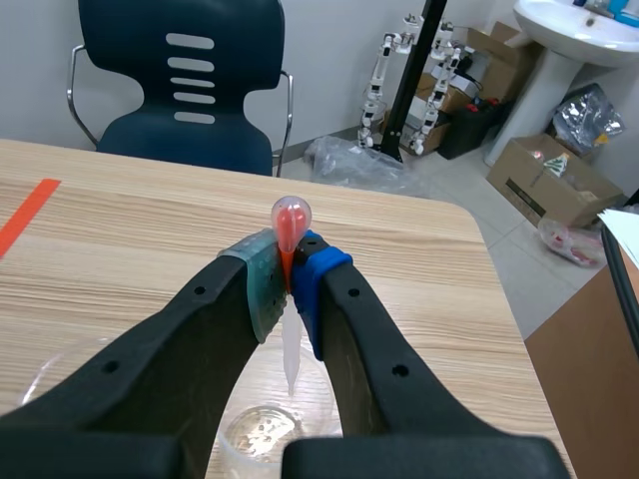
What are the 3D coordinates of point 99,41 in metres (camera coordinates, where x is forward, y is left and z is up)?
(0.856, 0.503, 0.436)

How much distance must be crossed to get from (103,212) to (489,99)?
198.6 centimetres

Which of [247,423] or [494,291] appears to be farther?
[494,291]

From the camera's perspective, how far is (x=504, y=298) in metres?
0.44

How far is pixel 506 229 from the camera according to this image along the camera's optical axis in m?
1.67

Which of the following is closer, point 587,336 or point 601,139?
point 587,336

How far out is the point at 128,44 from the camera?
2.885 ft

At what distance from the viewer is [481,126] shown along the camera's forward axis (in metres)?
1.96

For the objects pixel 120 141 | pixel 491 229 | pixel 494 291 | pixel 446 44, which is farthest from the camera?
pixel 491 229

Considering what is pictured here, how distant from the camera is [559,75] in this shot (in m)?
1.69

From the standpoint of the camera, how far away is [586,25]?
5.370 feet

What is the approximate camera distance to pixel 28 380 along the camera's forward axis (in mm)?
296

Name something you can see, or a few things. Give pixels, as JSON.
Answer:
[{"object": "dropper", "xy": [291, 340]}]

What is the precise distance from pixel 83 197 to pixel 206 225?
141 mm

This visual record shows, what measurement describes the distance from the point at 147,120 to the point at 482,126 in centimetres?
159.1

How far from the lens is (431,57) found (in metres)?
1.69

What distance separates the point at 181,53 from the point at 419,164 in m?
1.26

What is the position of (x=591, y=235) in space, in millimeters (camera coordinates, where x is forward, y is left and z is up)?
(1614, -1111, 10)
